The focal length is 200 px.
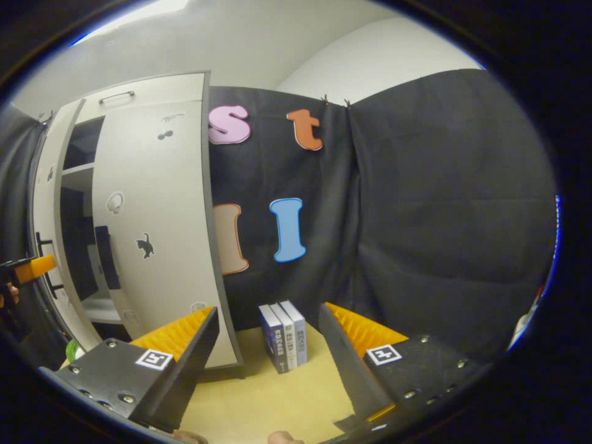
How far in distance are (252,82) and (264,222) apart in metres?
2.272

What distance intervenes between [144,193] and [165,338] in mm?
380

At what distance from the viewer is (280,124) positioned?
830mm

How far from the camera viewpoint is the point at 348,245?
3.241 feet

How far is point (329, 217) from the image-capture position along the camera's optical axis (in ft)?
3.047

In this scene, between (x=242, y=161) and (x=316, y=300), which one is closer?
(x=242, y=161)

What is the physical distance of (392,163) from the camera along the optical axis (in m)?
0.793

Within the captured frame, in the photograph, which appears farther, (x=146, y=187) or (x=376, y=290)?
(x=376, y=290)

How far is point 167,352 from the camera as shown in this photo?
0.065m

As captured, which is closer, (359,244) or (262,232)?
(262,232)

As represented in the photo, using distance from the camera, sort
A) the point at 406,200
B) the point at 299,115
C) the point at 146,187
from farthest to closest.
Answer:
the point at 299,115 → the point at 406,200 → the point at 146,187

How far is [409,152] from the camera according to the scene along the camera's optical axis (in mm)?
706

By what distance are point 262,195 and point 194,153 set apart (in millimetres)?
448

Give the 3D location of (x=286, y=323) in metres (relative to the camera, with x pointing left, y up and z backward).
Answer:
(0.017, -0.328, -0.492)

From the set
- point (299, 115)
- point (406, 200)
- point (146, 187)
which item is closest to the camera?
point (146, 187)

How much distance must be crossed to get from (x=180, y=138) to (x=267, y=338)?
70.1cm

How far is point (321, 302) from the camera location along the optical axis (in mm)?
972

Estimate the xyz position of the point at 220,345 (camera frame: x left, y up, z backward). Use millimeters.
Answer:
(188, -382, -403)

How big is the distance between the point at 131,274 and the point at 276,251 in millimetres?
613

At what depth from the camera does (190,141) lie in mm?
369

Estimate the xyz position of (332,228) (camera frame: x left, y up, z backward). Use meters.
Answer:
(-0.177, -0.035, -0.931)

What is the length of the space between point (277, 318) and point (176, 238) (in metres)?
0.389

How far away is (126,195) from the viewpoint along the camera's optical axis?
11.95 inches
